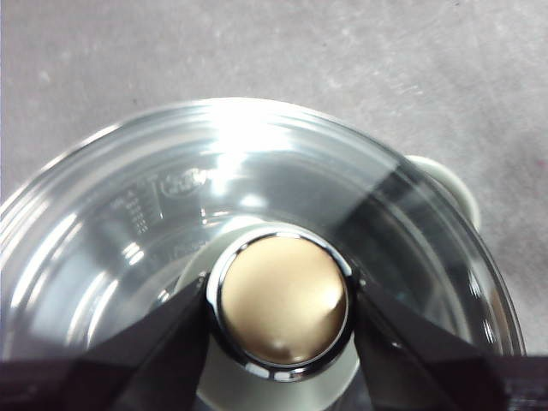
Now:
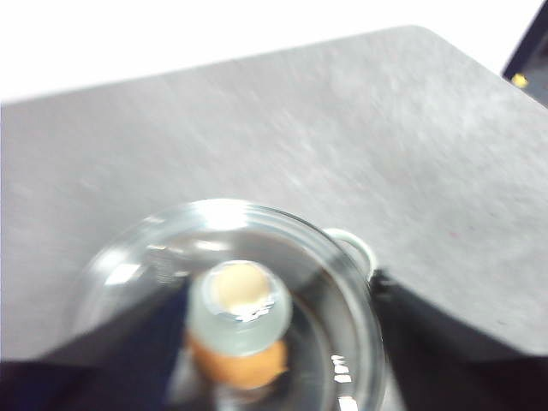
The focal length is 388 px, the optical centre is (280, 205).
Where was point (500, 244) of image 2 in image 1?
out of view
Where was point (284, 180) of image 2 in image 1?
[317, 80]
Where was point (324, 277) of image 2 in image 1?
[393, 230]
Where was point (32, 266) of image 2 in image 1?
out of view
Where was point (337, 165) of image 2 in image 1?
[389, 62]
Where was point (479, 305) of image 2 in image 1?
out of view
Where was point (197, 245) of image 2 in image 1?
[194, 172]
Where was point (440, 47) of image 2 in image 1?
out of view
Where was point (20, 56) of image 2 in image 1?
out of view
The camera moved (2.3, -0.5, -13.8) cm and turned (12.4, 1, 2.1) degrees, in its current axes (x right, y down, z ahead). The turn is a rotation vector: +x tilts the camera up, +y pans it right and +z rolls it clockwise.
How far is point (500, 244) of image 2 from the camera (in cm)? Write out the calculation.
Match in image 1: out of view, so can't triangulate
Depth by eye ≈ 57.0 cm
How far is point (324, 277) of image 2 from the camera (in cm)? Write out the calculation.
Match in image 1: (393, 230)
Lens distortion: small
With the camera's turn undone = (393, 230) rotated by (-12.4, -1, -2.1) degrees = (392, 312)
Shift in x = 392 - 324 = 68 px
Pixels from centre = 392 - 280 = 112 px
Depth = (focal length * move right - pixels from centre * move ahead) / shift = (388 * 2.3 - 112 * (-13.8)) / 68 = (892.4 - (-1545.6)) / 68 = 2438 / 68 = 35.9 cm
